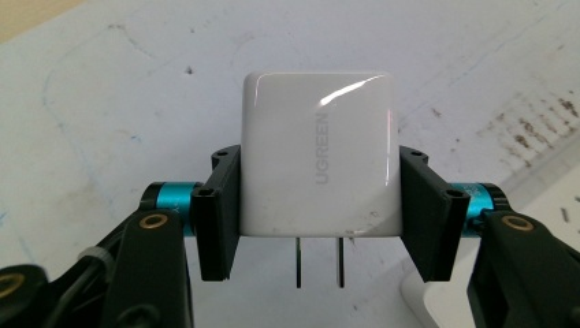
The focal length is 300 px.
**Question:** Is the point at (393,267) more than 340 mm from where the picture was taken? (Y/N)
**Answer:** N.

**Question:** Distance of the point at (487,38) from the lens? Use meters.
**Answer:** 0.218

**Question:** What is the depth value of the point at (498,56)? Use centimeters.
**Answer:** 21.5

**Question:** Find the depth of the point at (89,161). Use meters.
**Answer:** 0.192

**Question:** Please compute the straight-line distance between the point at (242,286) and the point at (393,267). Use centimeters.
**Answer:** 9.2

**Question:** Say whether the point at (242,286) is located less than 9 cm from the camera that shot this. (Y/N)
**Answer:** N.

